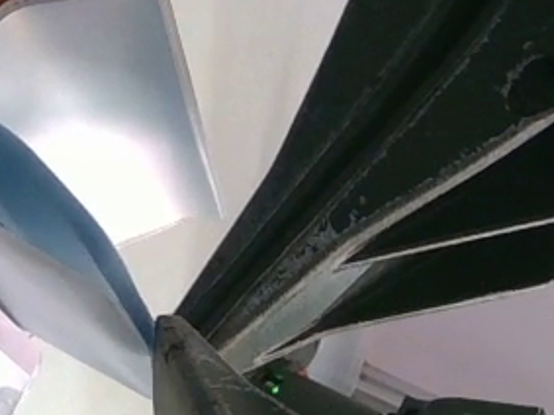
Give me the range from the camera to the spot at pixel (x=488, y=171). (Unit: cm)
It's about 17.3 cm away.
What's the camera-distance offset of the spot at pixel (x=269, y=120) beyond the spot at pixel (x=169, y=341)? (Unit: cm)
Something like 21.8 cm.
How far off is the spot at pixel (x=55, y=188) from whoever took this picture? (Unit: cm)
Looks like 13.0 cm.
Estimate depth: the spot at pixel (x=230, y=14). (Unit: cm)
The spot at pixel (x=230, y=14) sits about 27.2 cm away.
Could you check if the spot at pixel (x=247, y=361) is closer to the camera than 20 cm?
yes
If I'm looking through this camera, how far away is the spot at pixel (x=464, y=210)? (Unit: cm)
The spot at pixel (x=464, y=210) sits about 17.0 cm away.
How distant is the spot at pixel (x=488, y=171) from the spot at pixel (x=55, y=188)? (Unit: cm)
8.5 cm or so.
